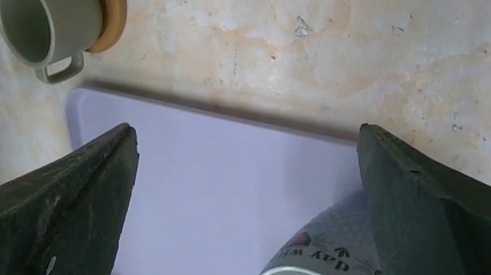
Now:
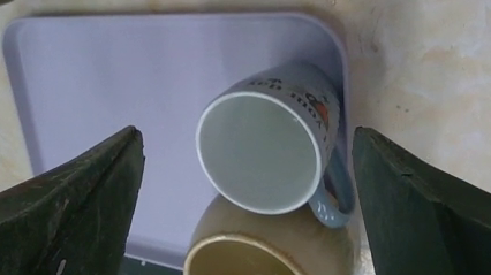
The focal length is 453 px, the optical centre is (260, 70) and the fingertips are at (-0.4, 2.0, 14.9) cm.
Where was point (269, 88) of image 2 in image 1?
[335, 267]
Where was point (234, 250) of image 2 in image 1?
out of view
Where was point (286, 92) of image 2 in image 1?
out of view
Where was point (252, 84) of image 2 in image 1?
[317, 257]
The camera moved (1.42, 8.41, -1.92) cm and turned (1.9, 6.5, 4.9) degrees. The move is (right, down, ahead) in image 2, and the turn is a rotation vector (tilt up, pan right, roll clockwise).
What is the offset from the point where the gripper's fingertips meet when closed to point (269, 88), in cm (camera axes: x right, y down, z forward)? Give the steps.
Same point in image 1: (335, 267)
Lens distortion: small
Without the rotation = (335, 267) rotated by (-1.9, -6.5, -4.9) degrees = (301, 277)
Parallax in y = 277 - 88 = 189 px
Pixels from centre = 277 - 70 = 207 px
Depth = (focal length * move down - pixels from centre * move ahead) / parallax = (453 * 8.41 - 207 * (-1.92)) / 189 = (3809.73 - (-397.44)) / 189 = 4207.17 / 189 = 22.3 cm
Right of the camera = (x - centre x) * depth / focal length = (269 - 260) * 22.3 / 453 = 0.4 cm
Down from the camera = (y - centre y) * depth / focal length = (88 - 70) * 22.3 / 453 = 0.9 cm
From the fingertips = (right, down, depth) - fingertips = (0.4, 0.9, 22.3) - (-0.4, 2.0, 14.9) = (0.8, -1.1, 7.4) cm
Would closing now pinch that exact spot? no
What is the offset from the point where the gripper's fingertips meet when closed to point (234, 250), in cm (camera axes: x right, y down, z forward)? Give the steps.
Same point in image 1: out of view, so can't triangulate
Estimated depth ~ 25.3 cm
Right of the camera = (x - centre x) * depth / focal length = (234 - 260) * 25.3 / 453 = -1.5 cm
Down from the camera = (y - centre y) * depth / focal length = (250 - 70) * 25.3 / 453 = 10.1 cm
From the fingertips = (right, down, depth) - fingertips = (-1.5, 10.1, 25.3) - (-0.4, 2.0, 14.9) = (-1.1, 8.1, 10.4) cm
Would closing now pinch that exact spot? no
